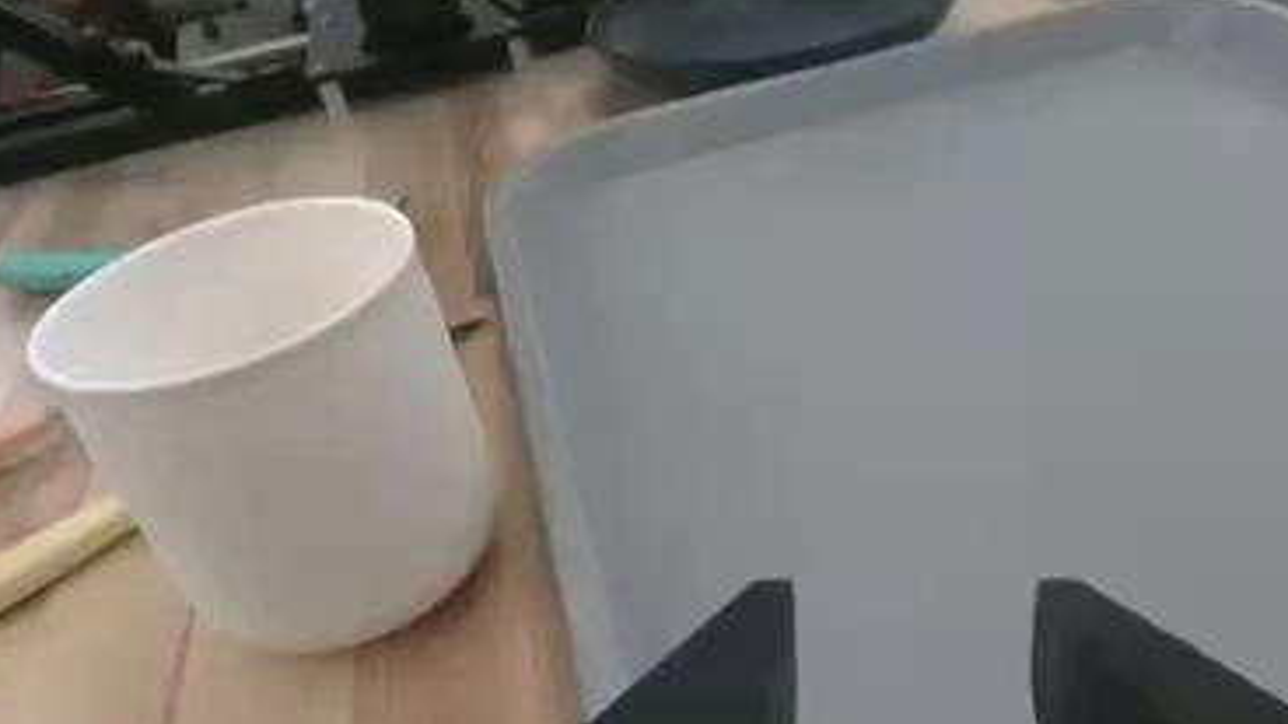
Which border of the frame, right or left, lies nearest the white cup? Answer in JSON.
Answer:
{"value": "left"}
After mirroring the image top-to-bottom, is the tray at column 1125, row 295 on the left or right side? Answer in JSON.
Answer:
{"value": "right"}
